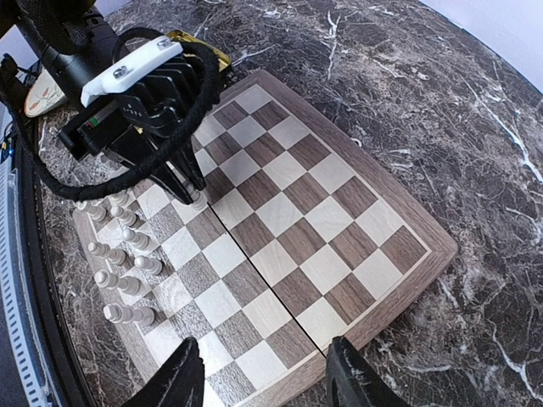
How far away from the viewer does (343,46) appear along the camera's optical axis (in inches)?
13.86

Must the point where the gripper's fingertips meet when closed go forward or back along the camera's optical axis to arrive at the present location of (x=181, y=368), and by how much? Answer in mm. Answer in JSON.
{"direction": "back", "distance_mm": 22}

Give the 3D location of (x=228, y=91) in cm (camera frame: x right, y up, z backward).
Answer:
(-4.0, 13.0, -31.6)

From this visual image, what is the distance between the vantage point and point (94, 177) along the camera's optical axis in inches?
13.33

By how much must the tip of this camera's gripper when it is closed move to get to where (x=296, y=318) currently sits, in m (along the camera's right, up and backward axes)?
(0.025, -0.036, -0.118)

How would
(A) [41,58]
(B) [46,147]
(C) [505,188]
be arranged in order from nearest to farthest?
(A) [41,58], (C) [505,188], (B) [46,147]

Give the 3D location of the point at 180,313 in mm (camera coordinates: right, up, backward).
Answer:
(-71, -92, -228)

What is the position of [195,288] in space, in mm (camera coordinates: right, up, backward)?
(-57, -71, -234)

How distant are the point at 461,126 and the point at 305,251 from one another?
0.238m

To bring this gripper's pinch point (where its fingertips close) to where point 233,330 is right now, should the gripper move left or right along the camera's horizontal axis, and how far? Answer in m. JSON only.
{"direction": "left", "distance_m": 0.024}

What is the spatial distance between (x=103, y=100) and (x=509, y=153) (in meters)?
0.397

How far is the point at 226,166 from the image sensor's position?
275 mm

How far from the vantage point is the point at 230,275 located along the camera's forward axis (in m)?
0.234

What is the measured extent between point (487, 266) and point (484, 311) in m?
0.043

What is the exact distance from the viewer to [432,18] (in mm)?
357

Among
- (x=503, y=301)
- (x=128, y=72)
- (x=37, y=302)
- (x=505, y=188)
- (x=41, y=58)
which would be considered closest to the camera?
(x=128, y=72)

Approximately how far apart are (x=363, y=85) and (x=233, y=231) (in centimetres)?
23.4

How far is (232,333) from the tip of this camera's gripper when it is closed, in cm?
13.4

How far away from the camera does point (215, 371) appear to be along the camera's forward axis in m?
0.205

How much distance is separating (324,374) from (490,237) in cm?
20.5

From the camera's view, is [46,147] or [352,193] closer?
[352,193]

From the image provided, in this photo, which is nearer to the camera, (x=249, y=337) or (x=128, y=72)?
(x=128, y=72)

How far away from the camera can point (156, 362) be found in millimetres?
214

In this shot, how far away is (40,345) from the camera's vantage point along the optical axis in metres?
0.257

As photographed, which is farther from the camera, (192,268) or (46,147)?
(46,147)

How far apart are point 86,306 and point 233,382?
0.191 m

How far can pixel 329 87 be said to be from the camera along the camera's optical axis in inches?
12.82
